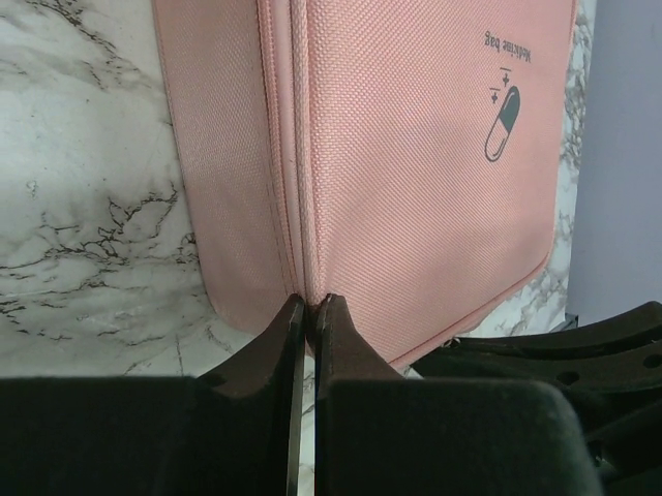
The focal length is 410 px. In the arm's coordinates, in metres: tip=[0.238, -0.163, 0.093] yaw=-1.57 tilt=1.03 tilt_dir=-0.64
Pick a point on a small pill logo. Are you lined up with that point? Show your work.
Small pill logo: pixel (500, 133)
Where the gripper would land if lowered straight down: (258, 289)
Gap right in the image: about 0.110 m
Gap up in the image: about 0.072 m
Image right, in the arm's axes = (cos(yaw), sin(yaw)) = (cos(-1.57), sin(-1.57)) = (0.001, -1.000)
Image up, in the arm's axes = (-sin(yaw), cos(yaw)) = (1.000, 0.001)
Move = gap right * image right + gap up * image up = 0.110 * (0.001, -1.000) + 0.072 * (1.000, 0.001) = (0.072, -0.110) m
New position = tip + move = (0.238, -0.163) + (0.072, -0.110) = (0.310, -0.273) m
Distance to move = sqrt(0.072^2 + (-0.110)^2) = 0.131 m
Lined up (within 0.02 m)? 0.131 >= 0.02, so no
